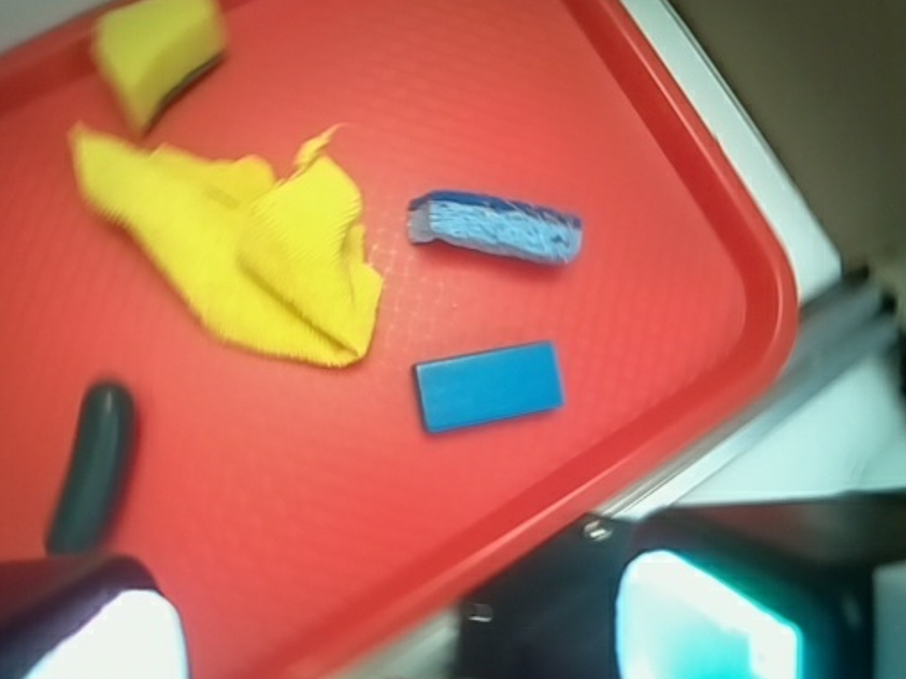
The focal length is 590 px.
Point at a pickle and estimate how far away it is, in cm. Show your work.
Pixel: (94, 464)
Endpoints: (69, 464), (126, 479)
Size in the image = √((126 - 69)² + (479 - 464)²) = 59 px
Physical size ≈ 2.2 cm
Distance = focal length × physical size / size in the image = 590 × 2.2 / 59 = 22.0 cm
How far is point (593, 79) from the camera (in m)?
0.298
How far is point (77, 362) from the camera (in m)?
0.252
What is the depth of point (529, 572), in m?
0.236
